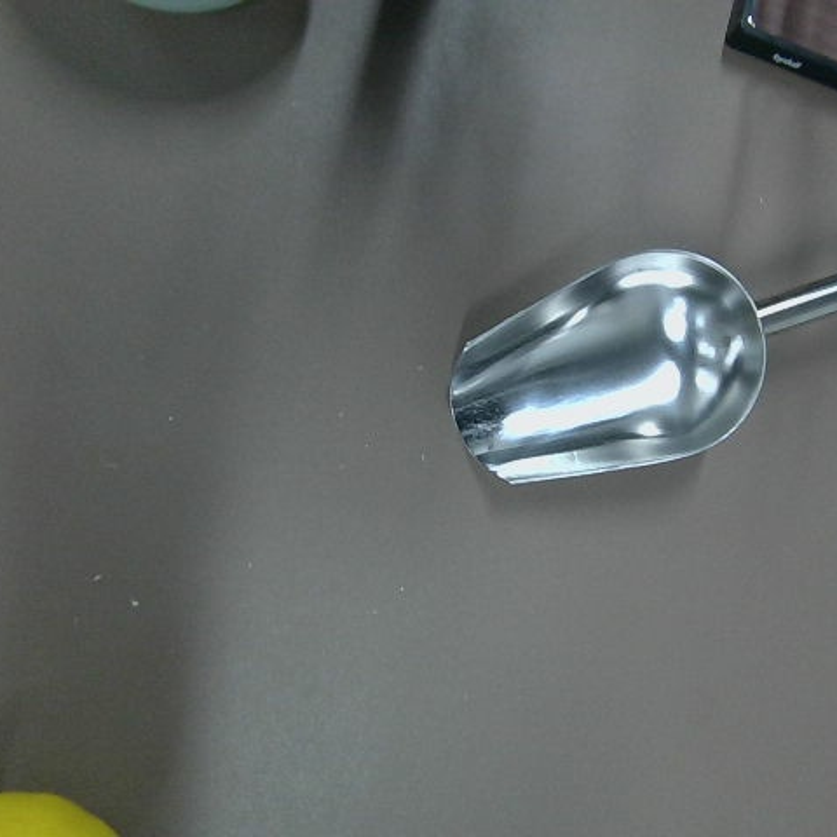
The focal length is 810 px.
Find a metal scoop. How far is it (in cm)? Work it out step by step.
Location: (635, 367)
Edges: (649, 251), (737, 426)
Span in the image = √((737 − 649)² + (426 − 251)²) = 196 px
True span ≈ 9.2 cm
Depth = focal length × true span ÷ span in the image = 810 × 9.2 ÷ 196 = 38.0 cm
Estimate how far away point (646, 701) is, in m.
0.407
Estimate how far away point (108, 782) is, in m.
0.353
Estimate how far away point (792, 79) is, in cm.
43.6
